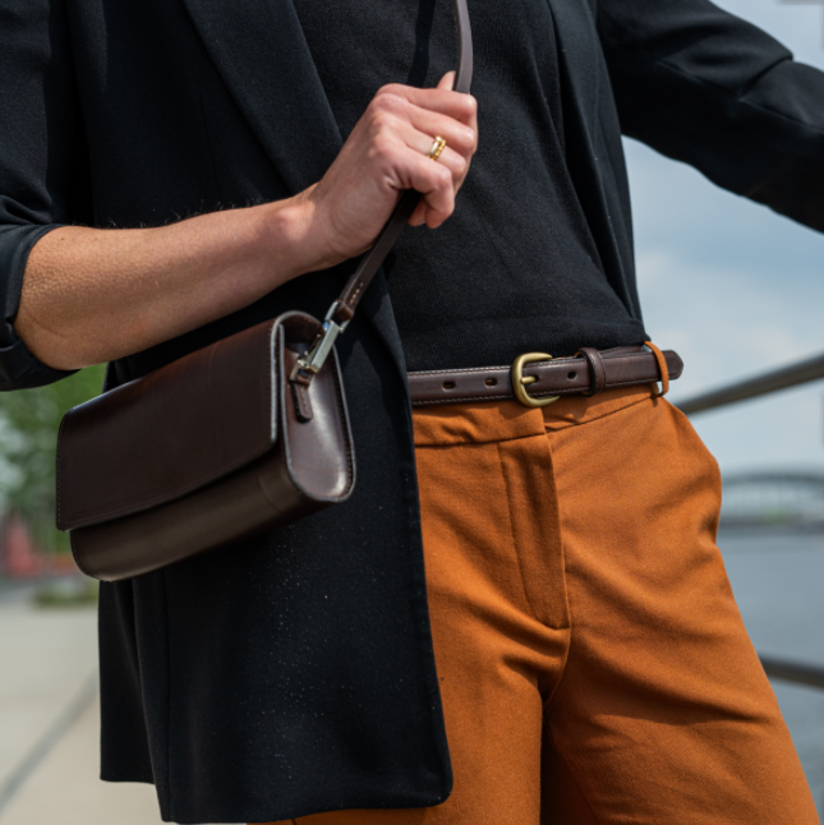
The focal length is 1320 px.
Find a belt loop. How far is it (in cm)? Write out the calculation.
Pixel: (661, 368)
Endpoints: (650, 341), (667, 392)
Apparent size = sqrt((667 - 650)^2 + (392 - 341)^2) = 54 px
True size: about 4.3 cm
Depth = focal length * true size / apparent size = 1320 * 4.3 / 54 = 105.1 cm
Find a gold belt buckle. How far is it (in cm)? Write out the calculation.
Pixel: (529, 379)
Endpoints: (525, 353), (533, 406)
Apparent size = sqrt((533 - 525)^2 + (406 - 353)^2) = 54 px
True size: about 4.0 cm
Depth = focal length * true size / apparent size = 1320 * 4.0 / 54 = 97.8 cm
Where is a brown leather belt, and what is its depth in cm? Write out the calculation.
Pixel: (542, 377)
Endpoints: (409, 390), (682, 362)
Apparent size = sqrt((682 - 409)^2 + (390 - 362)^2) = 274 px
True size: about 20.7 cm
Depth = focal length * true size / apparent size = 1320 * 20.7 / 274 = 99.7 cm
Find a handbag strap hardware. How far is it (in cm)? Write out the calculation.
Pixel: (320, 346)
Endpoints: (294, 381), (339, 302)
Apparent size = sqrt((339 - 294)^2 + (381 - 302)^2) = 91 px
True size: about 6.2 cm
Depth = focal length * true size / apparent size = 1320 * 6.2 / 91 = 89.9 cm
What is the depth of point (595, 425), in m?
1.034
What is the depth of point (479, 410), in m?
0.991
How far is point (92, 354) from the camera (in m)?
0.988
